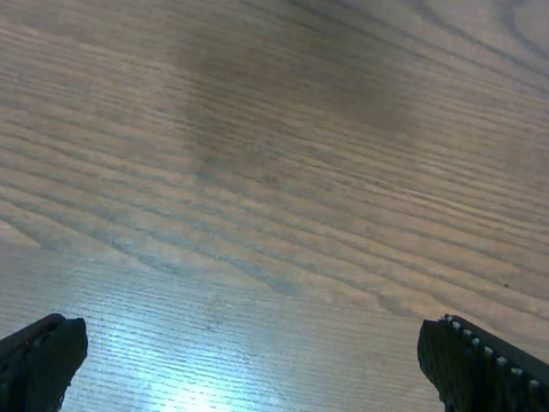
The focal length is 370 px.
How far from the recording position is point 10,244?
0.237 metres

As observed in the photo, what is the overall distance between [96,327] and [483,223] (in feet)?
0.967

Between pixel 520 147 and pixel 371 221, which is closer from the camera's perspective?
pixel 371 221

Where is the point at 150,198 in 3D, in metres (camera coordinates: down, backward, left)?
(-0.005, -0.252, 0.086)

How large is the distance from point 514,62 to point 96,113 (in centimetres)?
31.6

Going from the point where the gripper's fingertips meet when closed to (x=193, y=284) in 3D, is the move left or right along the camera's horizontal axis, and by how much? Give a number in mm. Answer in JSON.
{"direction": "left", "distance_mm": 51}

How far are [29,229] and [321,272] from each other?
20.4cm

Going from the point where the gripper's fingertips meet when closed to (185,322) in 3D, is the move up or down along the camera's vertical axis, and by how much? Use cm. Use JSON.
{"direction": "down", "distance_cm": 4.7}

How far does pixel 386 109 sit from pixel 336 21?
0.074 m

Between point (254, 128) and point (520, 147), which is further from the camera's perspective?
point (520, 147)

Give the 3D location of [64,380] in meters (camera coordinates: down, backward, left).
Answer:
(0.044, -0.091, 0.054)

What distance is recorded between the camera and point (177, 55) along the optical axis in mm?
255

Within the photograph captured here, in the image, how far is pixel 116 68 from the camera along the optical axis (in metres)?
0.248

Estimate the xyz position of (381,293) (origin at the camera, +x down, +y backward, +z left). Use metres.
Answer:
(0.065, -0.280, -0.079)

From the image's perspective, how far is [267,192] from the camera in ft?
0.871

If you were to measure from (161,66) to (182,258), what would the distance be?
0.437 feet

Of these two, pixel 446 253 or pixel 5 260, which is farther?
pixel 446 253

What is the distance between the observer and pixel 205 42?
0.846 ft

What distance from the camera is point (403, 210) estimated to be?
0.283 metres

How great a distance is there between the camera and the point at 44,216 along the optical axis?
0.241m

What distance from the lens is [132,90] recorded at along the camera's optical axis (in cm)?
25.0

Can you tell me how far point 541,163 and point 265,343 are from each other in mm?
257

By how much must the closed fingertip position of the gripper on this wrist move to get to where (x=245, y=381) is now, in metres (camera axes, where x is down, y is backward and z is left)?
(0.092, -0.169, 0.015)

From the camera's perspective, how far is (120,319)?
9.82 inches

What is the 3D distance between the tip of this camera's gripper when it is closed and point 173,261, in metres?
0.173
